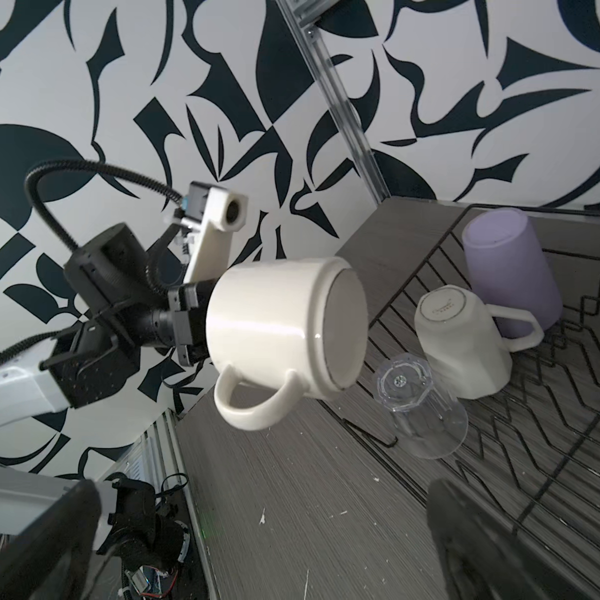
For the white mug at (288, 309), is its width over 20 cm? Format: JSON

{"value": false}

